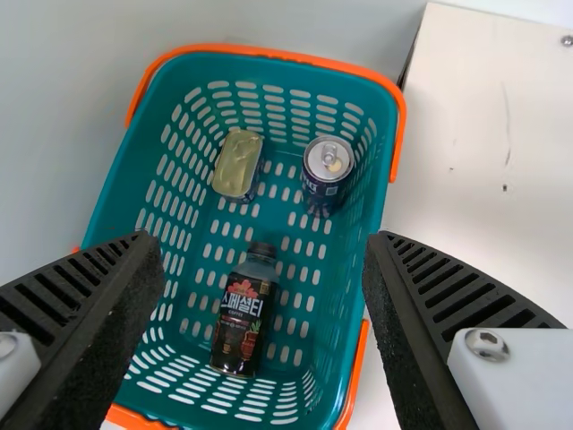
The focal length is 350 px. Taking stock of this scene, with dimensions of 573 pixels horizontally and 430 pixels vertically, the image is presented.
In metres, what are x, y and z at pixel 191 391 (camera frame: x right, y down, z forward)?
(-0.097, 0.186, 0.353)

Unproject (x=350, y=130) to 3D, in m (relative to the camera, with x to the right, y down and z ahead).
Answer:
(0.081, -0.100, 0.441)

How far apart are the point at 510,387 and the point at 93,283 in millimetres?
96

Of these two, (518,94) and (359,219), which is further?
(518,94)

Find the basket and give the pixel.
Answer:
(269, 55)

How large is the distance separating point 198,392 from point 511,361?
0.36 meters

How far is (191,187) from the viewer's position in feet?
1.53

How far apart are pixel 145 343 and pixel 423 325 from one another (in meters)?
0.41

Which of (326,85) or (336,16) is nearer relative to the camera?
(326,85)

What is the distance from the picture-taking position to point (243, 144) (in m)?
0.50

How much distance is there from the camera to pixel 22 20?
459mm

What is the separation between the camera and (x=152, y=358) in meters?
0.40

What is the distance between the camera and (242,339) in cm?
40.8

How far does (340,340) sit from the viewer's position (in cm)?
29.9

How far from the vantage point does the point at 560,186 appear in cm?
36.6

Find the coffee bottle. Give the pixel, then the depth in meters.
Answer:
(242,322), 0.413 meters

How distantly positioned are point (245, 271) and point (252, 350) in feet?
0.30

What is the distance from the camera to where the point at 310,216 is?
0.51m

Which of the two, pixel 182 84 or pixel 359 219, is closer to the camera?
pixel 359 219
